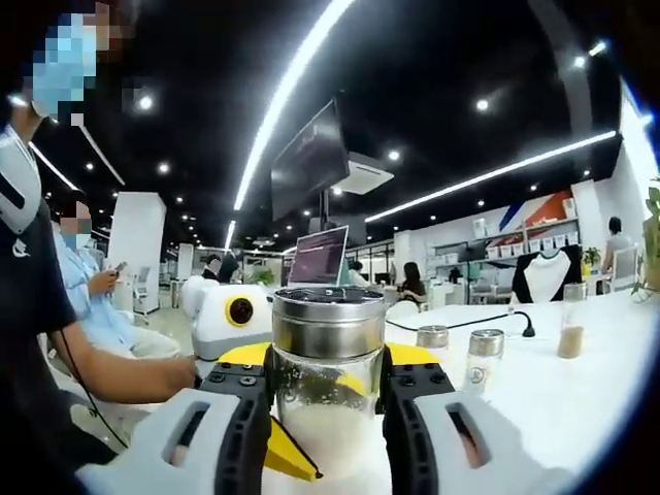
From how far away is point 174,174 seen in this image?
3.322 metres

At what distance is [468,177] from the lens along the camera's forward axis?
3.307m

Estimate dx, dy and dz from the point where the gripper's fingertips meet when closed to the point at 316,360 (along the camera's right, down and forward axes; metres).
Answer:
(-0.016, -0.010, -0.049)

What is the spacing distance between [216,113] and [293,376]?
3.051 meters

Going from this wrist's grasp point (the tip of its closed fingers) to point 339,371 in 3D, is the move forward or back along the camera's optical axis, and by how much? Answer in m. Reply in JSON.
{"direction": "back", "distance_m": 0.050}

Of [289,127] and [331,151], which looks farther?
[289,127]

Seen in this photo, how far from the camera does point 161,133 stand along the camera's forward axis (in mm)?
2185

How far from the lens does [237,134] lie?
8.505ft

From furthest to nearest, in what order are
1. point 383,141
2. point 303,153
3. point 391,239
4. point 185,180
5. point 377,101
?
point 391,239, point 185,180, point 383,141, point 377,101, point 303,153

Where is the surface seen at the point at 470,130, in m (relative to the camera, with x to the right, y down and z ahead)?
(2.044, -1.679, 2.291)

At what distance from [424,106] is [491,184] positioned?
9.184 feet

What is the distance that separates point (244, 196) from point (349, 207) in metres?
2.436

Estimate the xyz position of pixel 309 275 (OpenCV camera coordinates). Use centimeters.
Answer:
(-7.4, 11.5, 87.8)

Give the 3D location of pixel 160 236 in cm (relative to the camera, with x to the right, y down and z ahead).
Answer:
(-407.5, -26.3, 414.6)

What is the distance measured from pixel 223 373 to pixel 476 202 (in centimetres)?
577.0

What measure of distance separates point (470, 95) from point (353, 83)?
1.442 m

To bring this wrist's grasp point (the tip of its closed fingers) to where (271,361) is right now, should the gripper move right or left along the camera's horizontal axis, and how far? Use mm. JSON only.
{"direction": "left", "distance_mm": 38}

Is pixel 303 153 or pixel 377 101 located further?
pixel 377 101

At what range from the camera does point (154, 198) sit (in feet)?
11.950

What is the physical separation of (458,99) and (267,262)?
18.319 ft

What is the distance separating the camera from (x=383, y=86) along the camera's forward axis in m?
1.878

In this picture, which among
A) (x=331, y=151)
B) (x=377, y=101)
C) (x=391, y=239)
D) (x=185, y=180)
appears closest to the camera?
(x=331, y=151)

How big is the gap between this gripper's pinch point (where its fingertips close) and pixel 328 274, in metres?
0.661

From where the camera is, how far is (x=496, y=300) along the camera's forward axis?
2997mm

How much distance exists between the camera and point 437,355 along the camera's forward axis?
22.5cm

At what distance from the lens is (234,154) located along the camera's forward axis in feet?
9.939

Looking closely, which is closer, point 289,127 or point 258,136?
point 258,136
